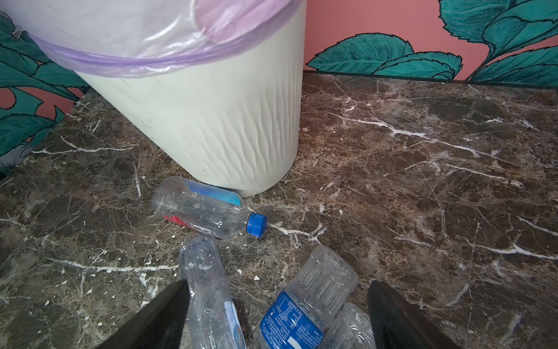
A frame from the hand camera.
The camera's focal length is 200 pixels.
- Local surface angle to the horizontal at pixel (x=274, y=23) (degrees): 85 degrees
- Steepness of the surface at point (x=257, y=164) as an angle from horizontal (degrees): 86 degrees
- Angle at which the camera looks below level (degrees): 59 degrees
